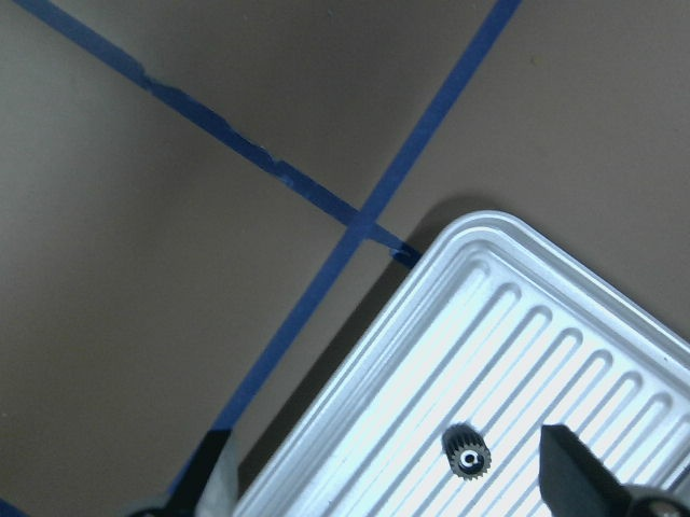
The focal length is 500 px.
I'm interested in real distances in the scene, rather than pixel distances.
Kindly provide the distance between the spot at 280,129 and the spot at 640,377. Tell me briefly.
That's roughly 22.6 centimetres.
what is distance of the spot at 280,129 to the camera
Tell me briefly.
25.0 centimetres.
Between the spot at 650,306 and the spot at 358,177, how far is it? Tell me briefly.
Close to 16.5 centimetres.
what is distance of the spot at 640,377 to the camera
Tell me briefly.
That's 26.1 centimetres.
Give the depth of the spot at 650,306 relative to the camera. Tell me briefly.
Its depth is about 25.8 centimetres.
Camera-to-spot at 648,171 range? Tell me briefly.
I'd estimate 25.0 centimetres.
